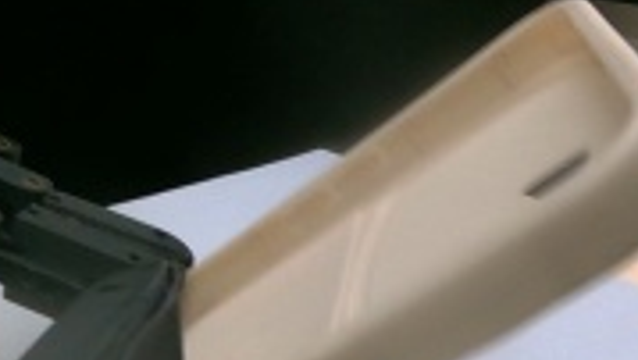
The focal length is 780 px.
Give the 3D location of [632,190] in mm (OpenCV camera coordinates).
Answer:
(33, 1, 80)

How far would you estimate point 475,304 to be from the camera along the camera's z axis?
0.282 feet

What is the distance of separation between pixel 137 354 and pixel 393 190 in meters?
0.087

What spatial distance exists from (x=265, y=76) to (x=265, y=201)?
3.595ft

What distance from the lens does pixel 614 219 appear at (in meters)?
0.080

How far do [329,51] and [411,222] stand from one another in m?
1.593

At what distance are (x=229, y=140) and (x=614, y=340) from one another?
51.25 inches

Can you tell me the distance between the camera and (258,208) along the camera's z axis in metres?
0.557

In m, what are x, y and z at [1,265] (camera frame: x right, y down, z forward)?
(-0.071, 0.020, 0.176)

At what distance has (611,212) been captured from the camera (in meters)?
0.080

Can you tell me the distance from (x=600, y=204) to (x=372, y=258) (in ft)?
0.204

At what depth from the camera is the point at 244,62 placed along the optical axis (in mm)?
1599

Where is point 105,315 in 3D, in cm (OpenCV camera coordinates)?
(-2.4, 1.5, 8.7)

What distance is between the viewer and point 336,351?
0.093 metres

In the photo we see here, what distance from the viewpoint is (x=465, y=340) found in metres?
0.088

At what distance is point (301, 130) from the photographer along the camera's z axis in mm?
1739

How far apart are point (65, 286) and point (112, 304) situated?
0.305 ft

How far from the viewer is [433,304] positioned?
0.088 meters
